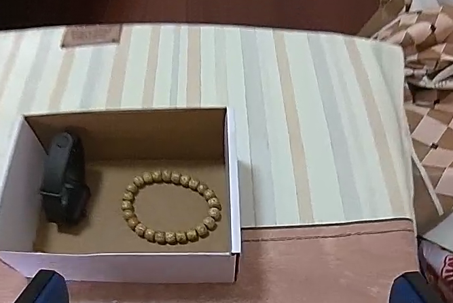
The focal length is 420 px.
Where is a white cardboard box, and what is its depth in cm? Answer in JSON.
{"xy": [109, 265], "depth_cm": 27.4}
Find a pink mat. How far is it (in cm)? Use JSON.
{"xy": [298, 287], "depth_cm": 31.6}
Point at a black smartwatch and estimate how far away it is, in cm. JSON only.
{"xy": [64, 186], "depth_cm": 31.2}
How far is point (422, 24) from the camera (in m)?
0.72
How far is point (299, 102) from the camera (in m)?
0.41
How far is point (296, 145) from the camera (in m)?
0.39
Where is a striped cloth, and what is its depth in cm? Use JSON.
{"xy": [298, 77], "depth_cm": 43.4}
